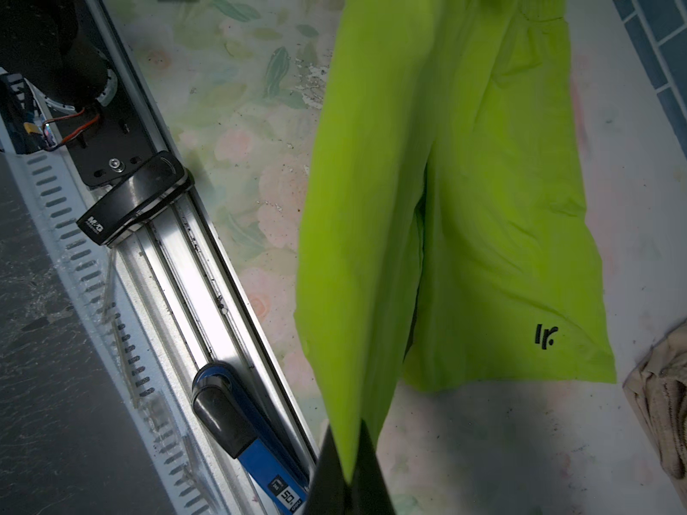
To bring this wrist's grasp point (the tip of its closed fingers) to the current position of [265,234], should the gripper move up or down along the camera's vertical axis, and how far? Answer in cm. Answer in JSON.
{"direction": "up", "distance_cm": 7.7}

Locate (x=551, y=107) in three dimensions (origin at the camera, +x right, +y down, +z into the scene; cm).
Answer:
(28.7, -19.4, 40.9)

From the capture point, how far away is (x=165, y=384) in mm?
287

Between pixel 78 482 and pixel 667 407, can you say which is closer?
pixel 78 482

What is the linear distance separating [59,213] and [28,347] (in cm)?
12.0

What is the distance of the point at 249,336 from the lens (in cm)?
31.1

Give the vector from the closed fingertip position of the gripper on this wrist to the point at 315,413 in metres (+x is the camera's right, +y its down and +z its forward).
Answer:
(-0.029, 0.107, 0.221)

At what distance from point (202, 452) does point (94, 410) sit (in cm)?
10.6

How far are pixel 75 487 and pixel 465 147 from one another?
20.76 inches

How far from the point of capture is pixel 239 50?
347 mm

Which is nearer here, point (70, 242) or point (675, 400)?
point (70, 242)

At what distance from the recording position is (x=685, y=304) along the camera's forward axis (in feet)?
1.472

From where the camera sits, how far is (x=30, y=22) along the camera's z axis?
19.7 centimetres

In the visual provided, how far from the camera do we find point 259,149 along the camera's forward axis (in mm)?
337

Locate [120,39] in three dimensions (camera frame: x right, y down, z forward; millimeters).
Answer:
(-241, -221, 321)

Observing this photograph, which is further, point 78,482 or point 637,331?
point 637,331

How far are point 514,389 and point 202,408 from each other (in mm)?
362

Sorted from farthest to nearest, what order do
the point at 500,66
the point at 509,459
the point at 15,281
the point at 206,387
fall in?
the point at 500,66, the point at 509,459, the point at 15,281, the point at 206,387

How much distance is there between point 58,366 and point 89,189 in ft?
0.531

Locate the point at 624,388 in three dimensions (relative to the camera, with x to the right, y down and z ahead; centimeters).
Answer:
(39.3, 17.2, 40.1)

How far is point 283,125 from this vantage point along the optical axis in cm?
34.7

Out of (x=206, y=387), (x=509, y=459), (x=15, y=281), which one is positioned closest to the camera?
(x=206, y=387)

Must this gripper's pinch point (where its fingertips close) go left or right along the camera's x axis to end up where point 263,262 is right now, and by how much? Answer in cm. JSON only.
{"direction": "left", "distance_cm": 8.7}

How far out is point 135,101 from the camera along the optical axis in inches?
12.49

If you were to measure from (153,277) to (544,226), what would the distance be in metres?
0.470

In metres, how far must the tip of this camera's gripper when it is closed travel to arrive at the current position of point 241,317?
0.244

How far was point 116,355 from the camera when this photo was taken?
0.918 ft
